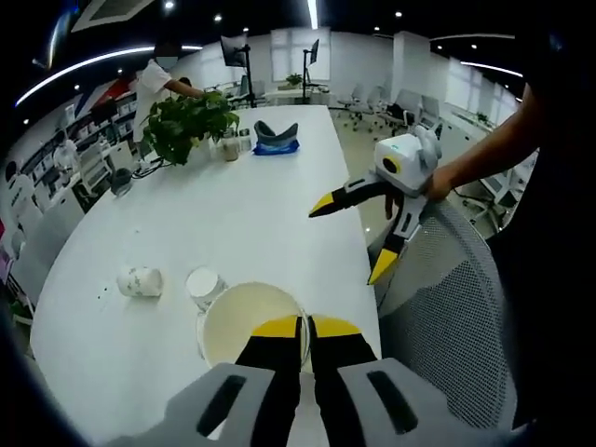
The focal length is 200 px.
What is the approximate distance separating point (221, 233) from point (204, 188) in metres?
0.237

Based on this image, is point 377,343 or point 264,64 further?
point 264,64

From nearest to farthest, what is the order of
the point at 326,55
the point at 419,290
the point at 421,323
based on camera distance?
the point at 421,323 → the point at 419,290 → the point at 326,55

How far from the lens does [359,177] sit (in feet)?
0.960

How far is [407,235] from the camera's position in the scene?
0.723ft

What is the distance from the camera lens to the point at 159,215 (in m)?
0.477

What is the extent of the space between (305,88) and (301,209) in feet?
10.408

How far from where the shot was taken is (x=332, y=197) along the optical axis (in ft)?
0.980

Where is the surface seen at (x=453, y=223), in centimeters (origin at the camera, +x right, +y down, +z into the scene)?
(22.0, 0.0, 22.4)

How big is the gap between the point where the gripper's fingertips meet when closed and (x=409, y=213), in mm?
187

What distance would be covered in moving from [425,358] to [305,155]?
0.703m

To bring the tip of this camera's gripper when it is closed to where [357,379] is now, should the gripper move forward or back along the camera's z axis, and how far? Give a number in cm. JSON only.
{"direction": "back", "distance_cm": 7.7}

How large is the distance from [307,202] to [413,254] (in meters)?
0.286

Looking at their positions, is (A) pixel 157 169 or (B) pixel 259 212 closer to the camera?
(B) pixel 259 212

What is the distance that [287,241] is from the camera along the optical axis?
0.400m

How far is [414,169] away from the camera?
0.203 meters

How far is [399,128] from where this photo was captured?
322.3 cm

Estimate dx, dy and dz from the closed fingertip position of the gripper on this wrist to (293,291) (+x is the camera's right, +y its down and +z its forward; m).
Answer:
(-0.012, 0.066, 0.193)

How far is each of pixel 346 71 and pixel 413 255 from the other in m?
5.576

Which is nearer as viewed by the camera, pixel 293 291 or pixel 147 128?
pixel 293 291

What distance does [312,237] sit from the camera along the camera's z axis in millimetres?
407

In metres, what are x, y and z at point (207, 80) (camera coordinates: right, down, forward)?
(-2.671, -3.994, 3.962)

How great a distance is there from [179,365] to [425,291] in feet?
1.354

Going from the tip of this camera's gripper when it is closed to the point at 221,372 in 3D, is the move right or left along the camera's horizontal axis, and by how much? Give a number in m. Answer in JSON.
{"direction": "left", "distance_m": 0.025}

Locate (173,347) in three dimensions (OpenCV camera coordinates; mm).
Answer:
(-214, 208, 225)

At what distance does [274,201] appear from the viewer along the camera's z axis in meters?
0.501

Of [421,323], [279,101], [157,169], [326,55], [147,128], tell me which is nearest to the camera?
[421,323]
